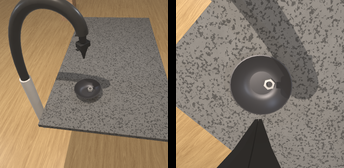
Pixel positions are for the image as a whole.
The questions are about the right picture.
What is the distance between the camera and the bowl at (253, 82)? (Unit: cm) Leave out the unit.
37.6
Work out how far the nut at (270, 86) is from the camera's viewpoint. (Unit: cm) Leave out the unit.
36.6
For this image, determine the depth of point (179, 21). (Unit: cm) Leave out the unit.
100.2
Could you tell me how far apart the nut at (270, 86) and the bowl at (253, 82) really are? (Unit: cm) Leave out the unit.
5.7
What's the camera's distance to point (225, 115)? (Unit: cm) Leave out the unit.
42.2
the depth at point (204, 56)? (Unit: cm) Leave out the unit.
36.9
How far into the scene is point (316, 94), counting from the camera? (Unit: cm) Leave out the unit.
37.5
